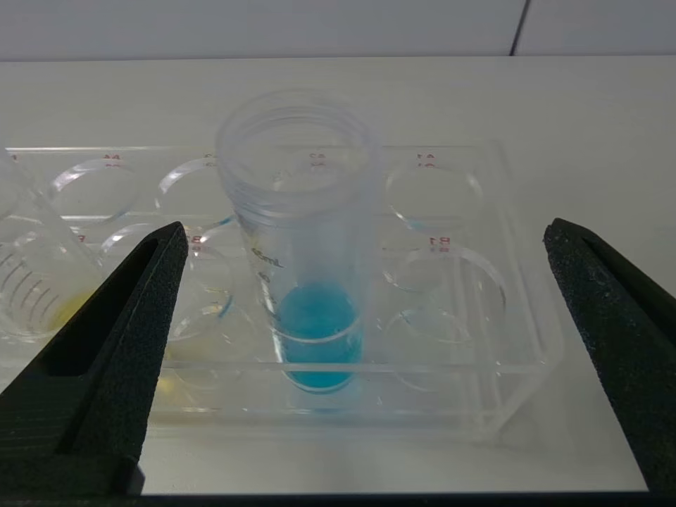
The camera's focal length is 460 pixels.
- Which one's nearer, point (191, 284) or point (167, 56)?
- Point (191, 284).
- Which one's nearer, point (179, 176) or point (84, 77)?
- Point (179, 176).
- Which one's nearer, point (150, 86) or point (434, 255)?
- Point (434, 255).
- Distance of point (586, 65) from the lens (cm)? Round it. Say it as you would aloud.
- Thirty-three centimetres.
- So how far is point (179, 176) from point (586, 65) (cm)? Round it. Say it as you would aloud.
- Twenty-nine centimetres.
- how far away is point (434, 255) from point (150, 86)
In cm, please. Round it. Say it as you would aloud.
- Twenty-three centimetres.
